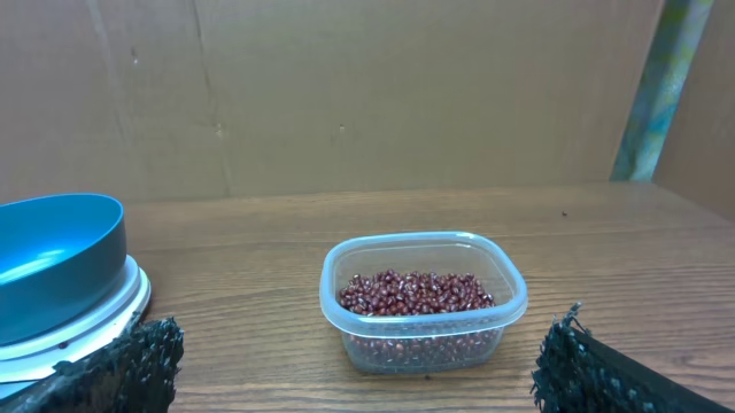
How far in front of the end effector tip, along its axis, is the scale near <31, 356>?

Approx. 14.3 centimetres.

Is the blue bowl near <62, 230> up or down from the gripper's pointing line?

It's down in the gripper's frame.

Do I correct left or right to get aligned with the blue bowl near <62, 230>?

left

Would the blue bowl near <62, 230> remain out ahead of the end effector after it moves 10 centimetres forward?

Yes

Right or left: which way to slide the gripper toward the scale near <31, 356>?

Easy: left.

